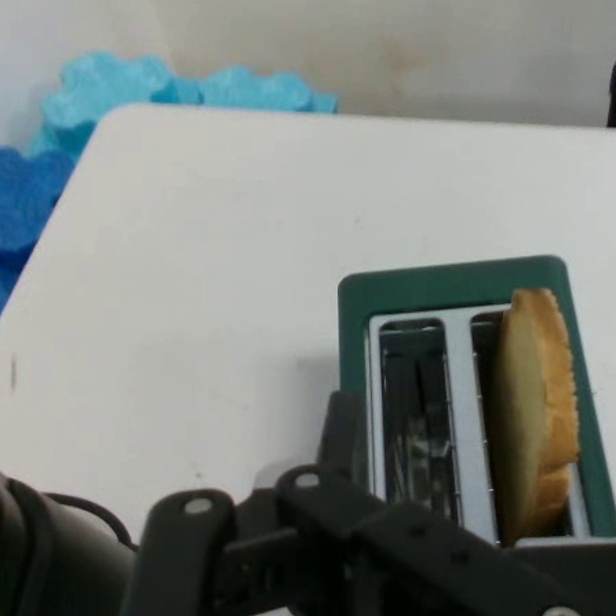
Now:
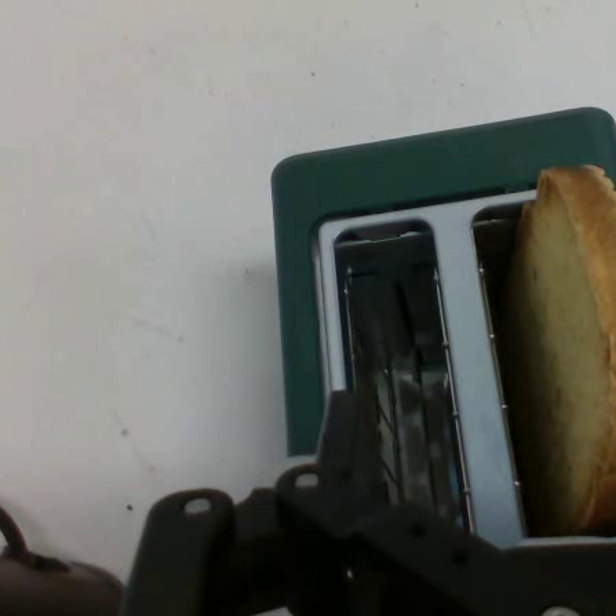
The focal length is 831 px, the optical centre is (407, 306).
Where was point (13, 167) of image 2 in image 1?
[123, 274]
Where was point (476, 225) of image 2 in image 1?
[472, 324]
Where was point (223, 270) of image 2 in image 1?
[281, 359]
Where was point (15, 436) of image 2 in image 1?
[114, 475]
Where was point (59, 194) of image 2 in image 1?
[158, 296]
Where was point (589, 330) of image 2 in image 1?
[536, 384]
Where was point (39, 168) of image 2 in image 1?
[144, 276]
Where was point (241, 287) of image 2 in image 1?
[294, 372]
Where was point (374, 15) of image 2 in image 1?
[404, 178]
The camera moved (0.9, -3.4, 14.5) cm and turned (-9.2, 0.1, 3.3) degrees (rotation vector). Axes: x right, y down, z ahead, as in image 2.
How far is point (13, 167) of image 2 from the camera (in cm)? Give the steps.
Match in image 1: (123, 274)
Lens distortion: small
Without the rotation = (123, 274) rotated by (9.2, -0.1, -3.3) degrees = (111, 155)
Disparity in x = 111 - 13 = 98 px
Pixels from centre = 111 - 407 = -296 px
Depth = (focal length * move right - pixels from centre * move ahead) / disparity = (831 * 0.9 - (-296) * 14.5) / 98 = (747.9 - (-4292)) / 98 = 5039.9 / 98 = 51.4 cm
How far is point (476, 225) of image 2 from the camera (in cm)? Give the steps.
Match in image 1: (472, 324)
Lens distortion: small
Without the rotation = (472, 324) rotated by (9.2, -0.1, -3.3) degrees = (468, 186)
Disparity in y = 186 - 225 = -39 px
Pixels from centre = 186 - 306 = -120 px
Depth = (focal length * move down - pixels from centre * move ahead) / disparity = (831 * (-3.4) - (-120) * 14.5) / (-39) = (-2825.4 - (-1740)) / (-39) = -1085.4 / (-39) = 27.8 cm
